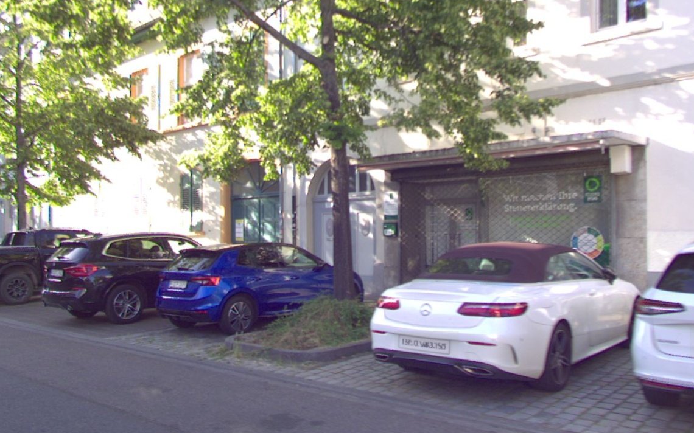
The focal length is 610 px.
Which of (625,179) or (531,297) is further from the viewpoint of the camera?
(625,179)

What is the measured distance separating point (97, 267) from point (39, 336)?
146cm

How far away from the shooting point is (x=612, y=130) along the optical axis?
37.7 feet

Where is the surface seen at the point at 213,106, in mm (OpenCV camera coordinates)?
(-2315, -1860, 10537)

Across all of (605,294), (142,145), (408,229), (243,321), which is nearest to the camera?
(605,294)

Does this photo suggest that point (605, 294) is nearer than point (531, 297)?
No

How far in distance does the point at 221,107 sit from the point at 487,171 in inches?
191

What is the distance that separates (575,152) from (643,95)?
1.54m

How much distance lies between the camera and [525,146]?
11051 millimetres

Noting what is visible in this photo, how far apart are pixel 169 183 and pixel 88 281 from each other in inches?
436

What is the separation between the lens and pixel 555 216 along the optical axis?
13.0 metres

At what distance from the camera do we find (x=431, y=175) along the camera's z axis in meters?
13.8

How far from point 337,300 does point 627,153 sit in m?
5.92

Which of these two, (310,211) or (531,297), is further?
(310,211)

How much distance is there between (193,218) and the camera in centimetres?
2018

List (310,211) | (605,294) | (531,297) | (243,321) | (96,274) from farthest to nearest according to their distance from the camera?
(310,211) > (96,274) > (243,321) > (605,294) > (531,297)

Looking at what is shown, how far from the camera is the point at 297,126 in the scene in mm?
10639

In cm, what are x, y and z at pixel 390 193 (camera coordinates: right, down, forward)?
(105, -55, 1482)

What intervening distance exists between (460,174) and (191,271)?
21.7 feet

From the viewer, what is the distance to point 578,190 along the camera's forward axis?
41.2ft

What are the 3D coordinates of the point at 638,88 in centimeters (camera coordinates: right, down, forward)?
(532, -227, 1119)

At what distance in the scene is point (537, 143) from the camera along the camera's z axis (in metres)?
10.9

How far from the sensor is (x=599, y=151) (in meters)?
11.6
